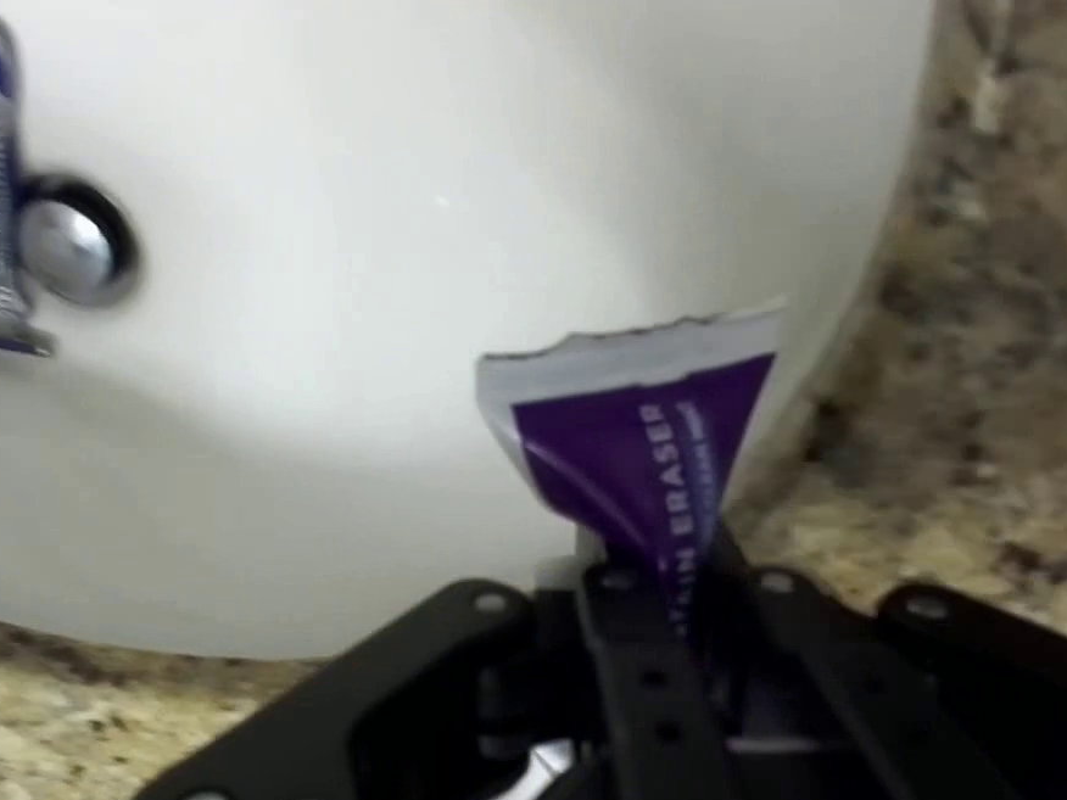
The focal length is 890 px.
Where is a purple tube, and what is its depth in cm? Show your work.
Position in the image: (646, 451)
Endpoints: (477, 382), (729, 468)
Size in pixels = √((729 - 477)² + (468 - 382)²) = 266 px
Actual size ≈ 3.9 cm
Depth = focal length · actual size / size in pixels = 890 · 3.9 / 266 = 13.0 cm
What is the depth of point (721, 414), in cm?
12.9
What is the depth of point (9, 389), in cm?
32.6
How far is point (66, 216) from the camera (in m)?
0.321
